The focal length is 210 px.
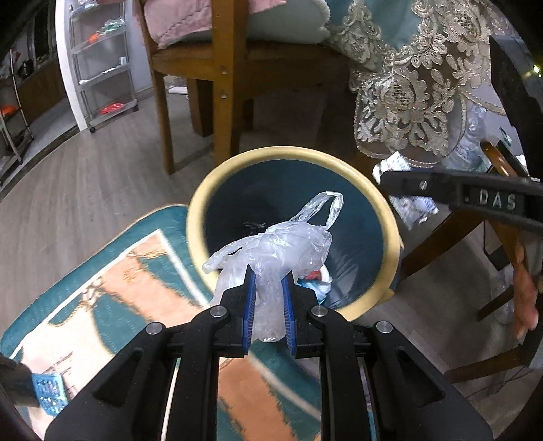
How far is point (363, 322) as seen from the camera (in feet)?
1.336

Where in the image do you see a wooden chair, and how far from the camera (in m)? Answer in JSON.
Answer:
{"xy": [224, 84], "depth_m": 0.248}

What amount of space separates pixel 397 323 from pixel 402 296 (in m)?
0.078

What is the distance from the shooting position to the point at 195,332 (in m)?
0.063

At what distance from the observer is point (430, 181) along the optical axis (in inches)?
3.80

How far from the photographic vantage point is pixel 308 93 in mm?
1171

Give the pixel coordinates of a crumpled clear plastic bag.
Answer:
(278, 247)

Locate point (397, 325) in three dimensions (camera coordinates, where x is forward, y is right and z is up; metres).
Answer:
(0.399, 0.316, -0.257)

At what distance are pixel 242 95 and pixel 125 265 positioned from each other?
0.281m

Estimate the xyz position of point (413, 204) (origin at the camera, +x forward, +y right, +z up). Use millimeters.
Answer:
(125, 105, 13)

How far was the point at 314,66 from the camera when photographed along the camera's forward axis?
30.2 centimetres

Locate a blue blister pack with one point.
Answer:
(47,390)

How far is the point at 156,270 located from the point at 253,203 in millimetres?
204

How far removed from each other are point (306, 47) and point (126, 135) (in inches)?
36.51

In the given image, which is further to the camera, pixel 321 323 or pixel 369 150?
pixel 369 150

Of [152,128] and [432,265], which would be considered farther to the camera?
[152,128]

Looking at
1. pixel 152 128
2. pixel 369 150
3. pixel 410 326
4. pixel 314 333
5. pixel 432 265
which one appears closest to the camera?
pixel 314 333

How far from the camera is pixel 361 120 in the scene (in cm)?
28.2

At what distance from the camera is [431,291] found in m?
0.451

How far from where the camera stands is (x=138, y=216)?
52.3cm

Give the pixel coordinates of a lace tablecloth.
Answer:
(414, 101)
